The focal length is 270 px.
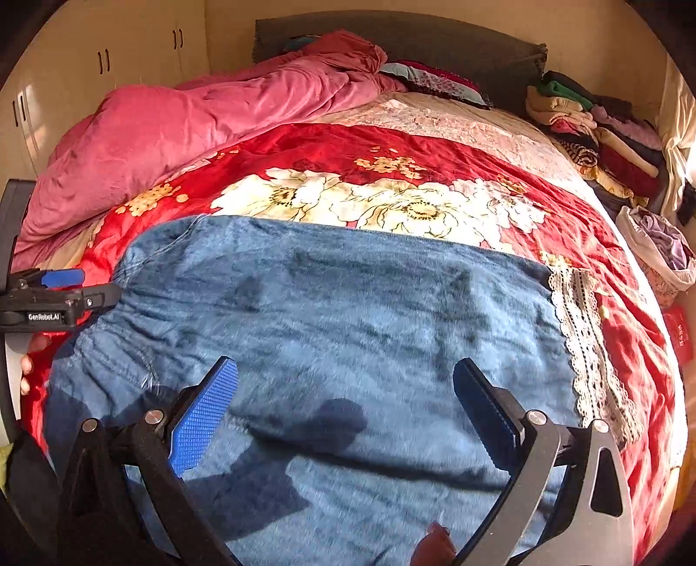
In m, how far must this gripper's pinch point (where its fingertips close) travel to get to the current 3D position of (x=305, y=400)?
0.035

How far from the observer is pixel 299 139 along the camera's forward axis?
1.502ft

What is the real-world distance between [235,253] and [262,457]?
0.496ft

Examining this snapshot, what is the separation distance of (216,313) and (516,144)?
89.4 centimetres

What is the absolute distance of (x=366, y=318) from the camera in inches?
7.06

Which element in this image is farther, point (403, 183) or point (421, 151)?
point (421, 151)

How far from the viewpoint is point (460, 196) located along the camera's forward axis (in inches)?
12.28

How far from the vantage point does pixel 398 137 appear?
46.4cm

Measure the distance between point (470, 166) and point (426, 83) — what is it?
1.131 metres

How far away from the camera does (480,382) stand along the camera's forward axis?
0.086 meters

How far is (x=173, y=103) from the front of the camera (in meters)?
0.317

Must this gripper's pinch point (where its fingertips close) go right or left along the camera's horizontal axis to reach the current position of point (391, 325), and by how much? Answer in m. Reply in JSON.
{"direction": "right", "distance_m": 0.030}

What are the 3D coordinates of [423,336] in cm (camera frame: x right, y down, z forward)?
(5.4, 3.4, 17.6)

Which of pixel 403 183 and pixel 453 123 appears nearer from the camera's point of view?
pixel 403 183

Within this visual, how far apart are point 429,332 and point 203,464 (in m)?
0.170

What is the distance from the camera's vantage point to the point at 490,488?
0.104 m

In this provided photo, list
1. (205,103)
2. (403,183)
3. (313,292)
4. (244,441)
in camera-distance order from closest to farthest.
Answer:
(244,441), (313,292), (403,183), (205,103)

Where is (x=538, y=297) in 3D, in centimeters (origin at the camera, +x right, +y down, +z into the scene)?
(18.6, 1.0, 20.8)

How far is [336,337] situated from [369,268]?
0.198ft

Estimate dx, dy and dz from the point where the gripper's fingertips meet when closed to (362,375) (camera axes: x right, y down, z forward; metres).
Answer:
(0.009, 0.016, 0.024)

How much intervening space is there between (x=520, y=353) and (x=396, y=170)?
0.286 meters

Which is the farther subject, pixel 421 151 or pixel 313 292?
pixel 421 151

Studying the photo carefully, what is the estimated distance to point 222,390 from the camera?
9.6 cm

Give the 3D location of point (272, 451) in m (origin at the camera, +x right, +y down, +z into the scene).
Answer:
(-0.040, 0.092, 0.125)

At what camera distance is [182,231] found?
0.215 metres

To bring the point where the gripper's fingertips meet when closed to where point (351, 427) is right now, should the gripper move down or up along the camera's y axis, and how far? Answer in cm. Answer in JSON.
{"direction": "down", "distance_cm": 3.8}

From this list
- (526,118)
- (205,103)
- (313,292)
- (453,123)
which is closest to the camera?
(313,292)
